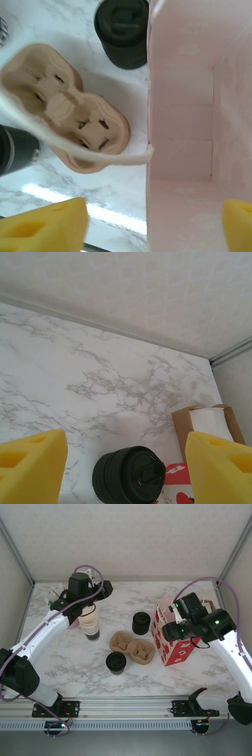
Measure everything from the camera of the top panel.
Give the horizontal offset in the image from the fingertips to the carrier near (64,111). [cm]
13.2 cm left.
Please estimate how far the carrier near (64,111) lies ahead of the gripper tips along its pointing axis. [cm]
21.0 cm.
